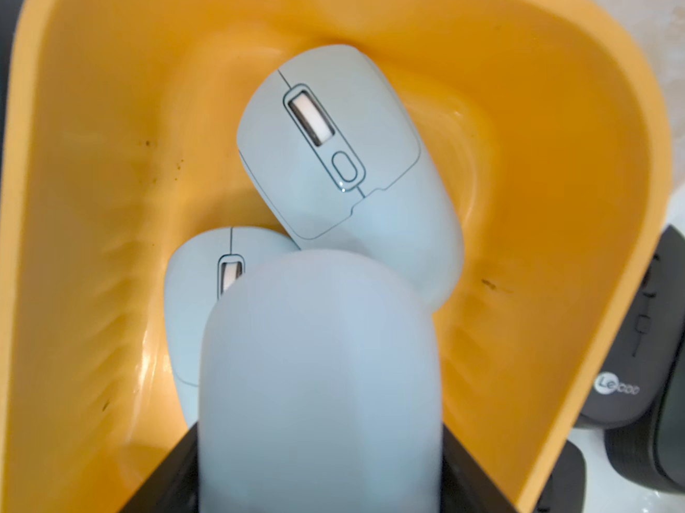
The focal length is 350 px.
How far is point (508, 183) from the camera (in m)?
0.14
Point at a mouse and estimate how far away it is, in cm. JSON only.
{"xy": [336, 158], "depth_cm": 11.0}
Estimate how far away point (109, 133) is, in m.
0.11
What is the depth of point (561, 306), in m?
0.11
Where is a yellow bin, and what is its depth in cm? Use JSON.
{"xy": [155, 33], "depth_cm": 11.0}
